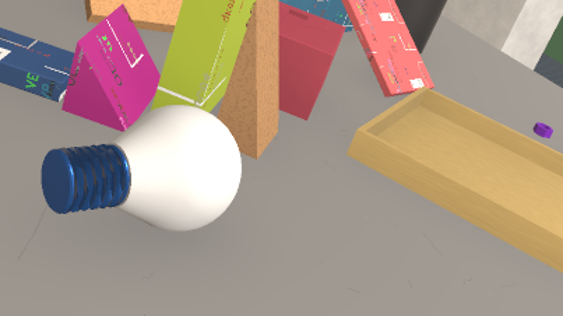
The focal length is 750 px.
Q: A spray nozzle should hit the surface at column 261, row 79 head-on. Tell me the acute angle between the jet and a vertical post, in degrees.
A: 71°.
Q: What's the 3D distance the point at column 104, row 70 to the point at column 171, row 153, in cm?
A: 11.4 centimeters.
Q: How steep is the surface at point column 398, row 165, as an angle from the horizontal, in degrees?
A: 90°.
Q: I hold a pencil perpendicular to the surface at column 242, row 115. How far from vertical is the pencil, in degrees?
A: 90°.
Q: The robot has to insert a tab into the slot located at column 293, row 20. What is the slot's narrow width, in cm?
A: 1.4 centimeters.
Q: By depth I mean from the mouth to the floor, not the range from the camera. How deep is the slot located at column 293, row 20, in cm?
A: 0.3 centimeters.
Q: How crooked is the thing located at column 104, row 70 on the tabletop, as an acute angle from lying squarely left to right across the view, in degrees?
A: 84°.
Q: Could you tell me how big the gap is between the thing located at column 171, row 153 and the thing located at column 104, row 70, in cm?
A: 5.1 centimeters.
